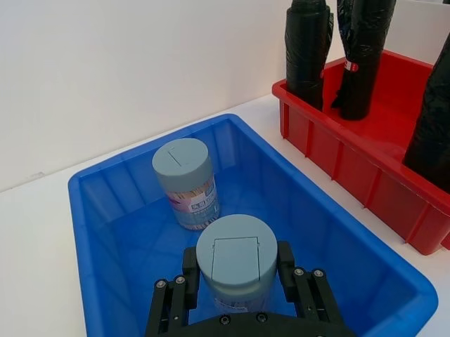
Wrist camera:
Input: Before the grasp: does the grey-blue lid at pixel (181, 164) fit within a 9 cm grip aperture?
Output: Yes.
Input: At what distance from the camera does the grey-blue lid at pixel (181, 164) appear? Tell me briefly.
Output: Maybe 22.7 cm.
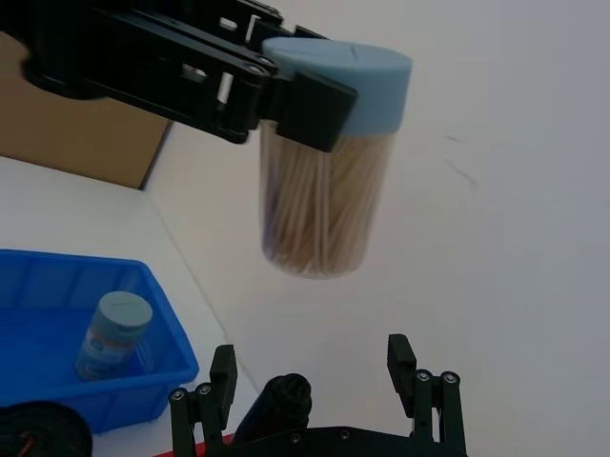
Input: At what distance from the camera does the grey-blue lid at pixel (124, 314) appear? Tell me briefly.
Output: Maybe 35.3 cm.
